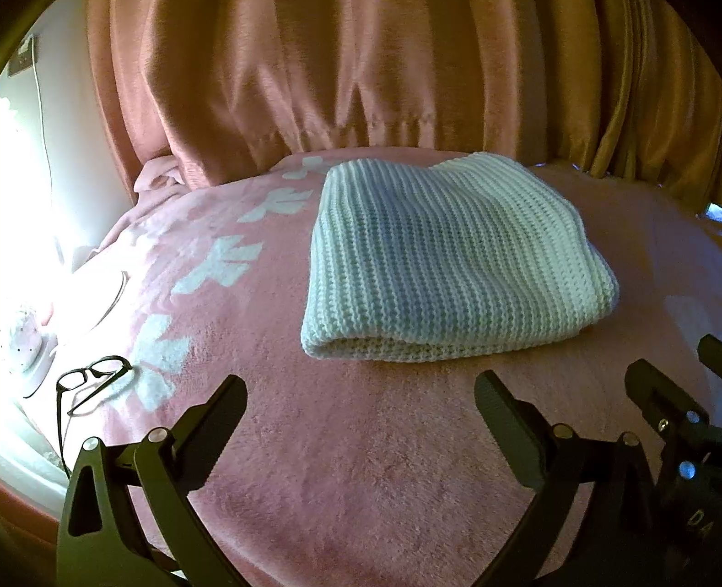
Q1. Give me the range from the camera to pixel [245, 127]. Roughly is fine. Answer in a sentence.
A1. Looking through the camera, pixel [245, 127] is about 17 in away.

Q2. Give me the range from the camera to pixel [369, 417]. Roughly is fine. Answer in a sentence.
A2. Looking through the camera, pixel [369, 417] is about 6 in away.

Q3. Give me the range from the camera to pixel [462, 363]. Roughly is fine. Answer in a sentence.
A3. Looking through the camera, pixel [462, 363] is about 7 in away.

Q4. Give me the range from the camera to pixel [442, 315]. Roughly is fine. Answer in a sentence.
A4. Looking through the camera, pixel [442, 315] is about 6 in away.

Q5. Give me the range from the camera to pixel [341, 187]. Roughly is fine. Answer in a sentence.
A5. Looking through the camera, pixel [341, 187] is about 8 in away.

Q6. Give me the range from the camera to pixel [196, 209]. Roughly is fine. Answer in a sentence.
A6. Looking through the camera, pixel [196, 209] is about 17 in away.

